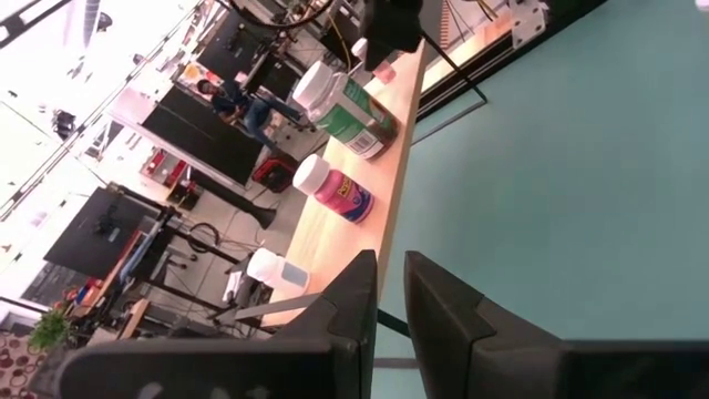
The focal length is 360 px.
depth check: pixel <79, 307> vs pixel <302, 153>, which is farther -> pixel <302, 153>
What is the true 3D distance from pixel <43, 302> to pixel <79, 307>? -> 46 cm
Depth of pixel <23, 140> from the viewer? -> 352 cm
